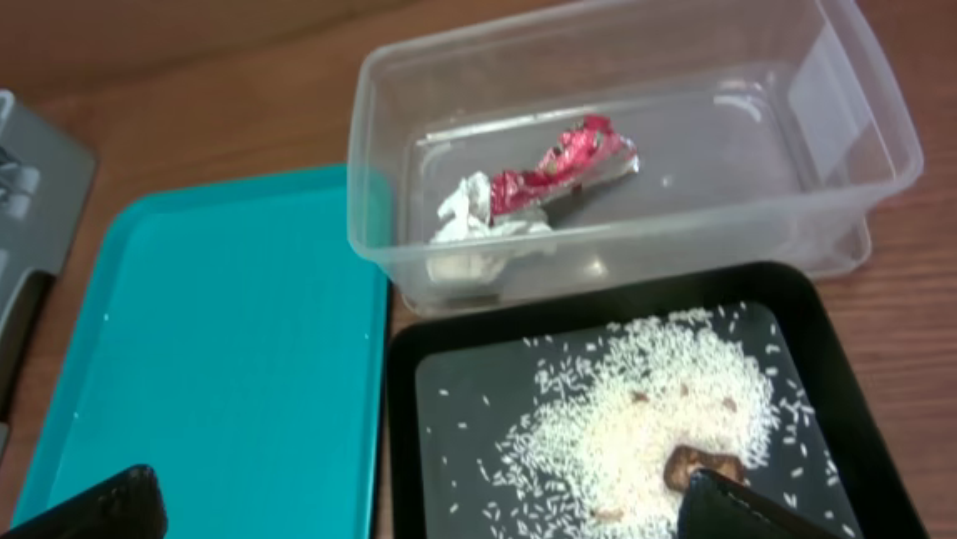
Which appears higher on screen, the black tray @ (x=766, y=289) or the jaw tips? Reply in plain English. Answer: The black tray @ (x=766, y=289) is higher in the picture.
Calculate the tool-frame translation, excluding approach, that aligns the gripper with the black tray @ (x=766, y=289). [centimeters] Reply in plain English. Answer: It's 22.5 centimeters to the right and 6.9 centimeters down.
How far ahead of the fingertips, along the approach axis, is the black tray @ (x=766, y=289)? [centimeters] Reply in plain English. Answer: 25.1 centimeters along the approach axis.
